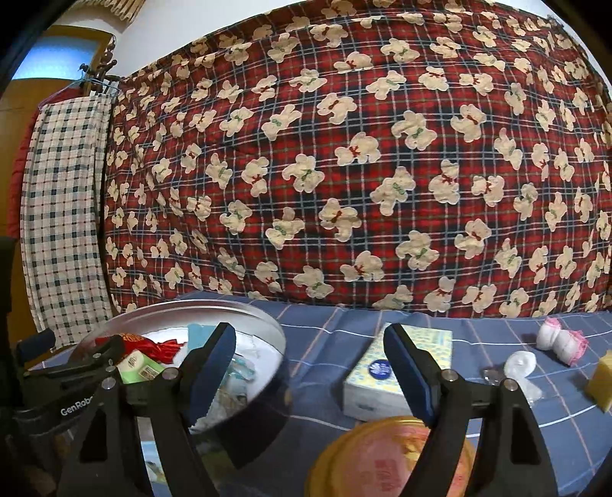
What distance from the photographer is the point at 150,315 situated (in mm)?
300

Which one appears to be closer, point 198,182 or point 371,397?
point 371,397

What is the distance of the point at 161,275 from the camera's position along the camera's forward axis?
0.620 m

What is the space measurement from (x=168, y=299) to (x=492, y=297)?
2.773ft

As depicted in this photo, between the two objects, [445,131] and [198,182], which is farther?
[198,182]

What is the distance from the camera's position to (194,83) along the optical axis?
0.437 m

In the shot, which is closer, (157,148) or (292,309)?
(292,309)

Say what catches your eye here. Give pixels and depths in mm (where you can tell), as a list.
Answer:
- white-and-pink rolled cloth (560, 340)
- white roll (518, 363)
- yellow sponge (602, 374)
- red bear-print quilt (344, 172): 374 mm
- tissue box (367, 378): 186 mm

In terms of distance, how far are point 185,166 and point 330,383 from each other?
54.3 cm

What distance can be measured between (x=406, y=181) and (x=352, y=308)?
25.7 cm

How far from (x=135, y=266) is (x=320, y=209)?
2.180 feet

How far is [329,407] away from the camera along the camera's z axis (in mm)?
208

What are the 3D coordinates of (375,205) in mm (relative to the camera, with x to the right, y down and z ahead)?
(111, -98, 377)

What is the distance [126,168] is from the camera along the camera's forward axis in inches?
23.09

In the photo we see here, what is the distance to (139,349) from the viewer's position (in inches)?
8.46

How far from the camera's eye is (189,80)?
434 mm

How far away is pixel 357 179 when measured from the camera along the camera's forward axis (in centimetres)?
37.1

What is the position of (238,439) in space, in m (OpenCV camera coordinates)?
(-0.051, 0.126, 0.128)
